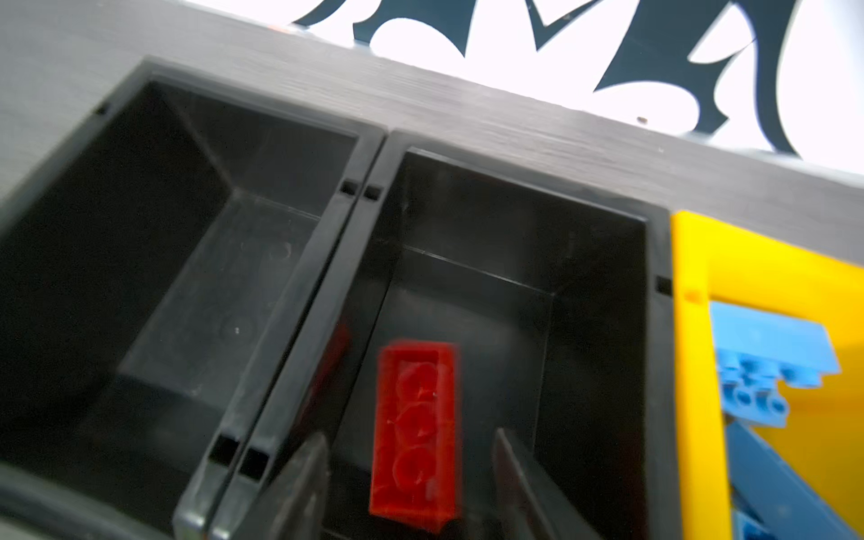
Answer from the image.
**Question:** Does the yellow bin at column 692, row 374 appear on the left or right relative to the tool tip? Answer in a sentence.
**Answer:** To reach the yellow bin at column 692, row 374, the hand has to go right.

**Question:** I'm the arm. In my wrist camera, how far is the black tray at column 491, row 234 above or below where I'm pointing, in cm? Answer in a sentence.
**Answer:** The end-effector-frame vertical offset from the gripper line to the black tray at column 491, row 234 comes out to 3.3 cm up.

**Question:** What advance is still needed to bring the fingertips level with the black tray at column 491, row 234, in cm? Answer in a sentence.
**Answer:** Ignoring sideways offset, the black tray at column 491, row 234 is ahead of the fingertips along the approach axis by 8.7 cm.

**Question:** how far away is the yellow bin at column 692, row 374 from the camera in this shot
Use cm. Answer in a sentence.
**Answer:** The camera is separated from the yellow bin at column 692, row 374 by 9.6 cm.

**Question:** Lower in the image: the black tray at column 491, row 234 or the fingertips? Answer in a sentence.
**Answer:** The fingertips are lower in the image.

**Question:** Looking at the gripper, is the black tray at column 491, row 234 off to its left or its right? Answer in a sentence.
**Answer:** For alignment with the black tray at column 491, row 234, the direction of travel is right.

